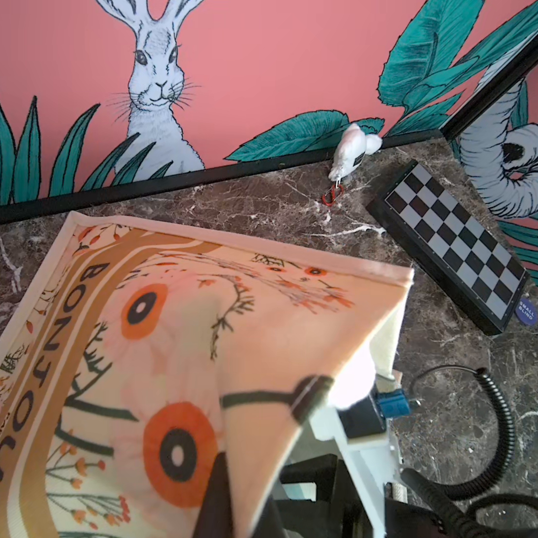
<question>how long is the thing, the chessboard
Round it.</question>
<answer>11 inches.</answer>
